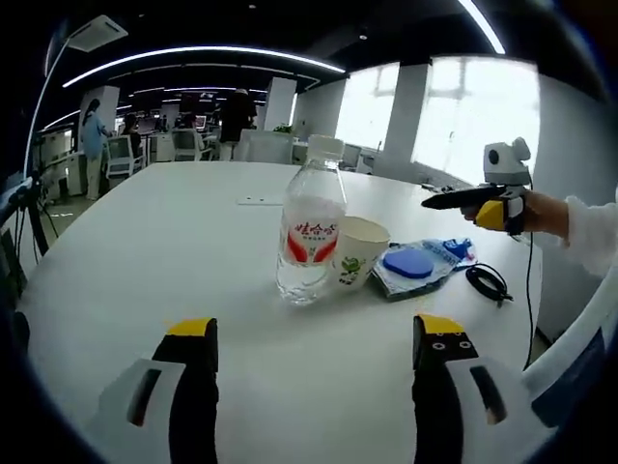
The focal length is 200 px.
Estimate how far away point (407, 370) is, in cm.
15.1
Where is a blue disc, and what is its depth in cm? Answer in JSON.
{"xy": [410, 263], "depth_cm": 31.3}
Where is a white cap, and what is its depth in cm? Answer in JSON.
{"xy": [324, 147], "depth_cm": 15.4}
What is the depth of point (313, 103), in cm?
532.3
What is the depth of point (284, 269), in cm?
20.2
